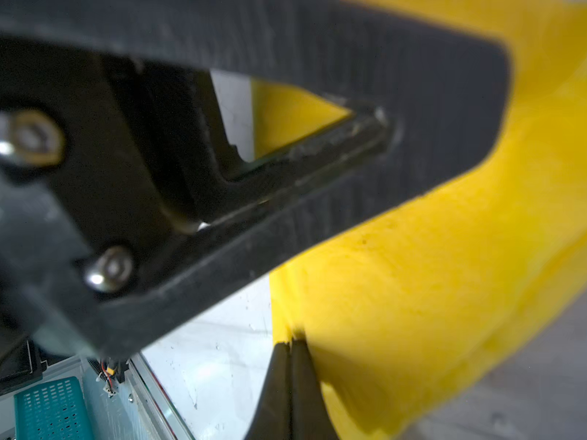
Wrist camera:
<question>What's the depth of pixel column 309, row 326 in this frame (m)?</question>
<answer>0.089 metres</answer>
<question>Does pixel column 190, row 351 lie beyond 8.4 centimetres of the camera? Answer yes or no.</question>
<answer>yes</answer>
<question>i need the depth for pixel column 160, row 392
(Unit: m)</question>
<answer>0.238 metres</answer>
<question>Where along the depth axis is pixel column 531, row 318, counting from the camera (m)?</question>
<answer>0.057 metres</answer>
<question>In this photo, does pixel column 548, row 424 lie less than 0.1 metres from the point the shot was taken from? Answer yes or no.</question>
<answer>yes</answer>
